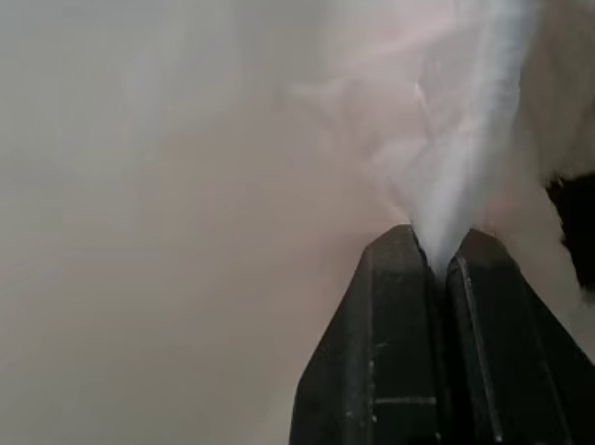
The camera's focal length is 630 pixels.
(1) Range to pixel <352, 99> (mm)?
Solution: 125
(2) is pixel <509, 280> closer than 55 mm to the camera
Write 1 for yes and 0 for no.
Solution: 0
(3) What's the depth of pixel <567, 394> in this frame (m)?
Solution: 0.058
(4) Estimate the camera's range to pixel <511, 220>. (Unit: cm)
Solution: 9.2
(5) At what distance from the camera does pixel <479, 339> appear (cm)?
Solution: 6.3
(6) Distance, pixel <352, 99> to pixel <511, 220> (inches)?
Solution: 1.8
